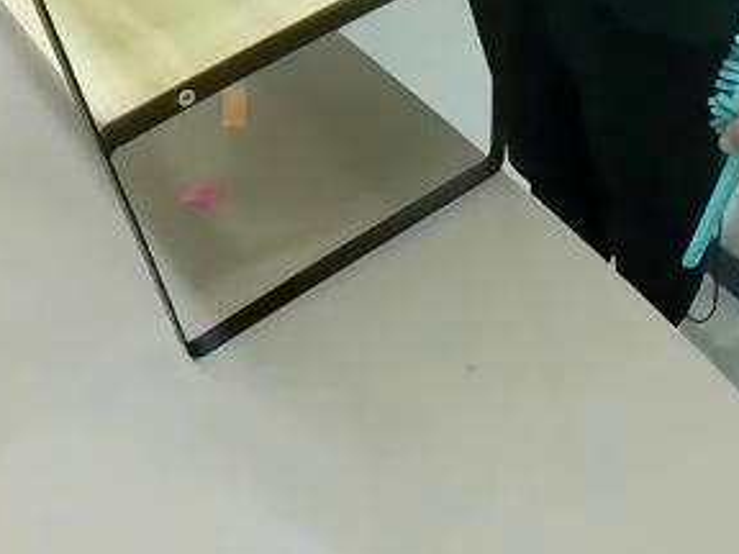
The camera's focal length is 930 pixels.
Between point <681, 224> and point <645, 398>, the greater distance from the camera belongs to point <681, 224>.
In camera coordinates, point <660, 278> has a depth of 0.921 m.
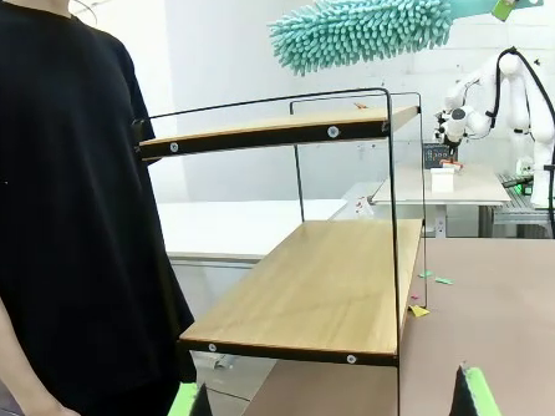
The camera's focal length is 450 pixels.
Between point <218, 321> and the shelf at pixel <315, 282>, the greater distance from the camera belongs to the shelf at pixel <315, 282>.
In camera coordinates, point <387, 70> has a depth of 3.423 m.
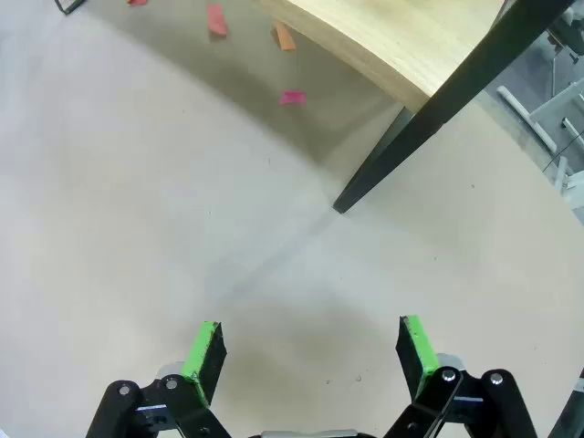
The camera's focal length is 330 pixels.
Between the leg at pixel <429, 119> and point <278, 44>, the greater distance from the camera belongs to point <278, 44>.
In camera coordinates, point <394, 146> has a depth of 0.148 m.
